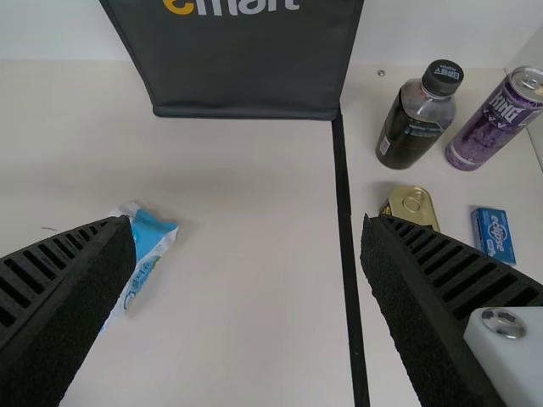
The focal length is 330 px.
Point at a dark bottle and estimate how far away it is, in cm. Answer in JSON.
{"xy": [422, 110], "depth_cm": 39.5}
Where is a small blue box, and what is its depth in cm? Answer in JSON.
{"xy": [489, 222], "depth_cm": 45.1}
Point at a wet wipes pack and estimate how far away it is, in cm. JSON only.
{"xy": [153, 235], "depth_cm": 41.3}
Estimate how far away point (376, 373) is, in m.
0.389
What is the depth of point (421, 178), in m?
0.500
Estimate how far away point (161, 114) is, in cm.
53.5
